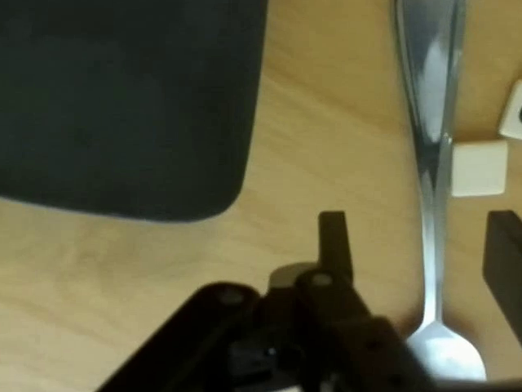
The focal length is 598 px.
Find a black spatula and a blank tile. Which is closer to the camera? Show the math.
Black spatula: pixel (80, 48), depth ~ 15.4 cm
Blank tile: pixel (480, 168), depth ~ 20.1 cm
Compare the depths: 15.4 < 20.1
Closer to the camera: black spatula
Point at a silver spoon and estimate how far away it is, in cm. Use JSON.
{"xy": [434, 156], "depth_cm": 20.1}
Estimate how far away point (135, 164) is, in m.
0.15
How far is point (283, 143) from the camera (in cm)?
19.9
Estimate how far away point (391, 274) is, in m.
0.22
